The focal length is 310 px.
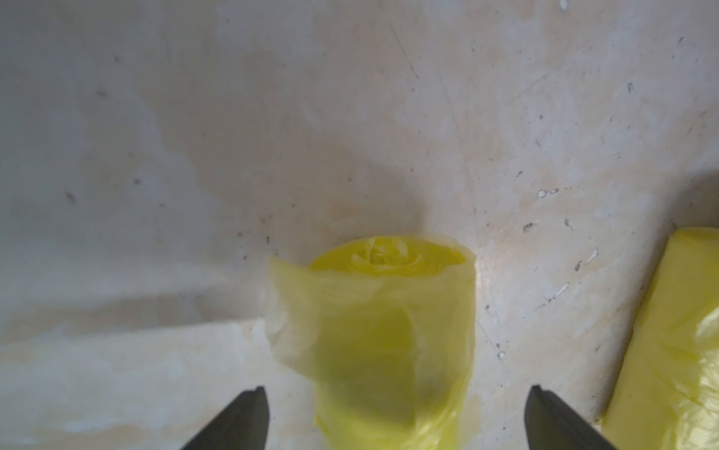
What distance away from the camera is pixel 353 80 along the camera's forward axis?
0.098 metres

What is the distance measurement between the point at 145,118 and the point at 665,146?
199mm

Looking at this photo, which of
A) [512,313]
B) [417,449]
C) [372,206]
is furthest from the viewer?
[512,313]

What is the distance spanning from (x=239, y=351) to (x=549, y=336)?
0.483 feet

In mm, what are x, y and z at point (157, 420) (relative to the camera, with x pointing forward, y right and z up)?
(127, -77, -70)

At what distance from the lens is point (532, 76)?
0.349ft

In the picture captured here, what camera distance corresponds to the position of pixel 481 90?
0.105m

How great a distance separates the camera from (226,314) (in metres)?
0.117

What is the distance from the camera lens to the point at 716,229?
0.487 feet

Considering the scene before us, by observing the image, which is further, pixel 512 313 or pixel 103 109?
pixel 512 313

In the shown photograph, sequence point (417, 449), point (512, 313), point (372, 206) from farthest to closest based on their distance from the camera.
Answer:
point (512, 313)
point (372, 206)
point (417, 449)

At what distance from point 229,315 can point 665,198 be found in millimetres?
200

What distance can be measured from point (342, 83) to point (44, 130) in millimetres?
81

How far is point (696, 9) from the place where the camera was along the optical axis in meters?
0.108

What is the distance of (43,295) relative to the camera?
10.5 cm

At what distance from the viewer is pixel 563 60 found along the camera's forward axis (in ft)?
0.348

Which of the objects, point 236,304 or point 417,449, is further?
point 236,304

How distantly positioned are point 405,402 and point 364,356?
1.8 centimetres

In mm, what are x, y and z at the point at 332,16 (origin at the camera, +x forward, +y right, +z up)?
(91, -7, 57)

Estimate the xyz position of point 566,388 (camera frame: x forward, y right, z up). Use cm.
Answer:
(16.9, 12.1, -8.9)

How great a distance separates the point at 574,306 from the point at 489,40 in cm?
12.6

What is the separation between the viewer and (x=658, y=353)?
139 millimetres
